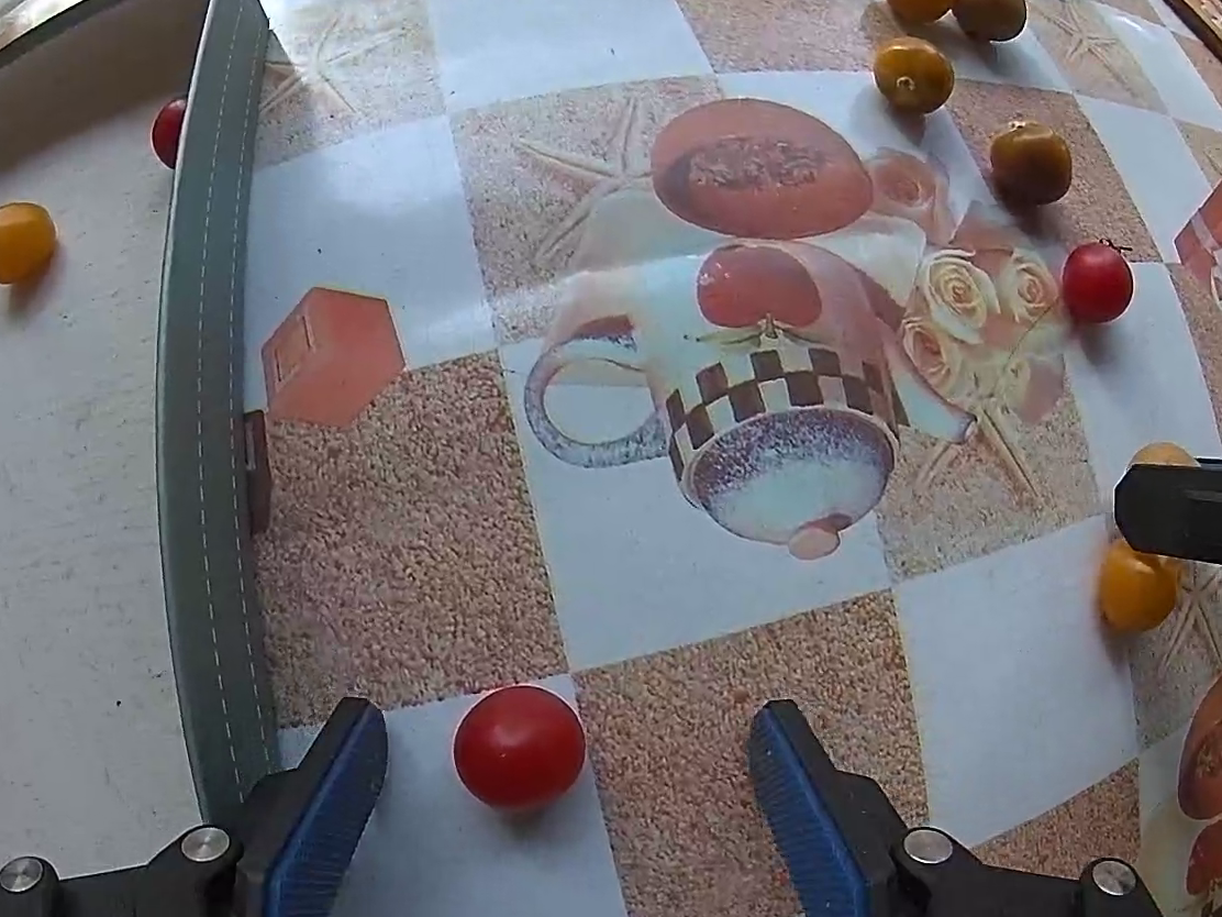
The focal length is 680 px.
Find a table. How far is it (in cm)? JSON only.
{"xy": [781, 619], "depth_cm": 12.2}
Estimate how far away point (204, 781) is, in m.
0.09
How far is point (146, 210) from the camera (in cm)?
12.9
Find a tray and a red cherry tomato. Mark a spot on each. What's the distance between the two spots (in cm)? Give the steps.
Tray: at (210, 399), depth ≈ 10.9 cm
Red cherry tomato: at (520, 748), depth ≈ 10.2 cm
Gap in the image plane ≈ 8.1 cm
Depth gap = 10.9 − 10.2 = 0.7 cm
Straight-line distance = √(gap in the image plane² + depth gap²) = √(8.1² + 0.7²) = 8.1 cm
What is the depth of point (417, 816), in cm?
11.9
